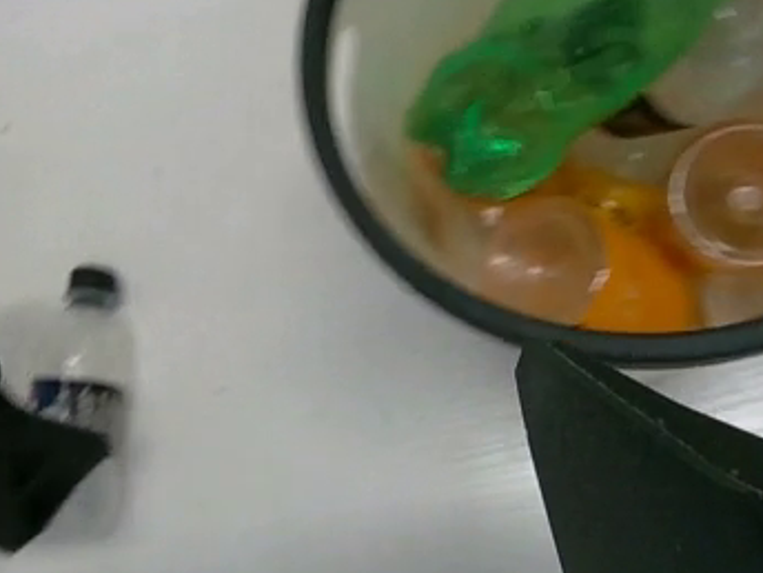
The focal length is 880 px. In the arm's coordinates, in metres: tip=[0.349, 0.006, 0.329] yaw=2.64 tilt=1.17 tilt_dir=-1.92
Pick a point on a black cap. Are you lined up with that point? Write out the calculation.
Black cap: at (94, 283)
Going straight down, the gripper lands at: (490, 448)
Offset right in the image ~ -0.226 m
Offset up in the image ~ 0.104 m
Image right, in the arm's axes = (cos(yaw), sin(yaw)) = (cos(2.64), sin(2.64)) = (-0.877, 0.481)
Image up, in the arm's axes = (-sin(yaw), cos(yaw)) = (-0.481, -0.877)
Move = offset right * image right + offset up * image up = -0.226 * (-0.877, 0.481) + 0.104 * (-0.481, -0.877) = (0.148, -0.200) m
Target = tip + move = (0.349, 0.006) + (0.148, -0.200) = (0.497, -0.194) m
Distance to move = sqrt(0.148**2 + (-0.200)**2) = 0.249 m
Lined up (within 0.02 m)? 0.249 >= 0.02, so no
